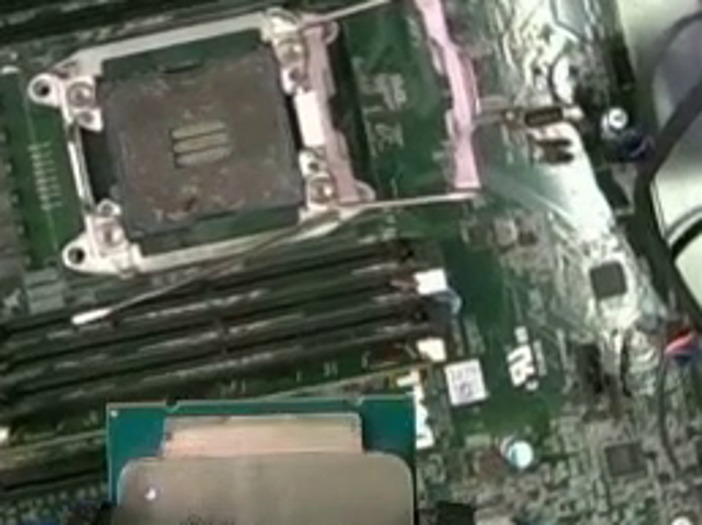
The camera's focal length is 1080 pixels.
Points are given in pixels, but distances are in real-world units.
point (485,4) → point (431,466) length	153 mm
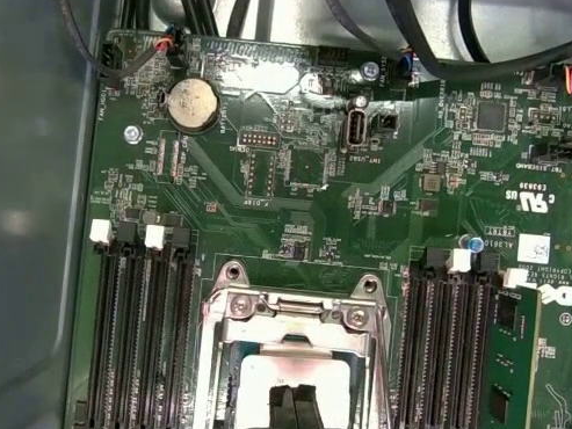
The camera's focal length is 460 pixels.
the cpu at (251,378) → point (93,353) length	64 mm
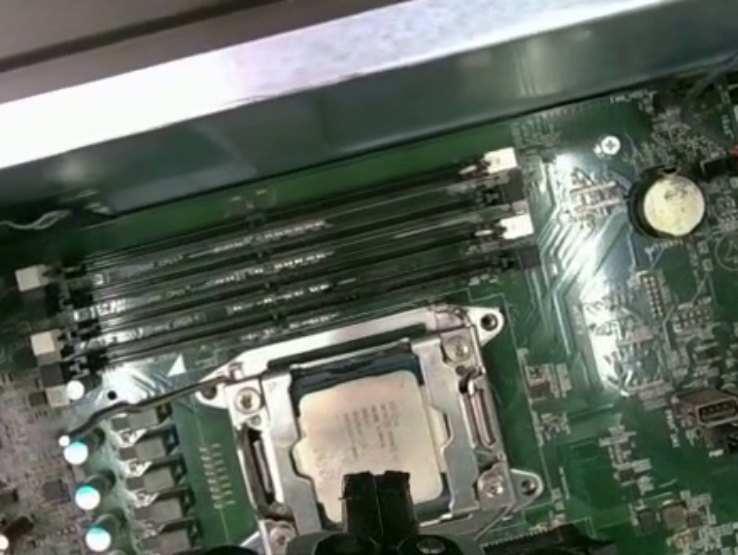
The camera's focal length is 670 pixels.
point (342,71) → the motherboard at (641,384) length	194 mm
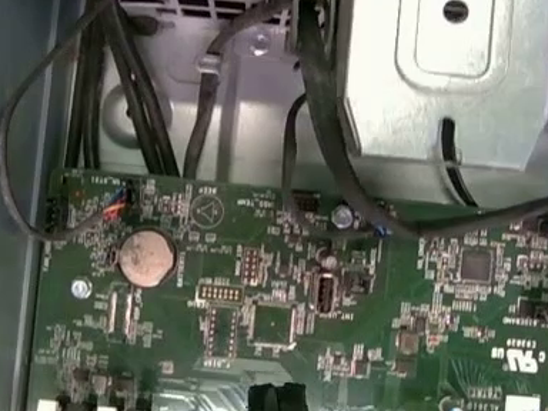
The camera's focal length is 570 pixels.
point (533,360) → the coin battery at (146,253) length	151 mm
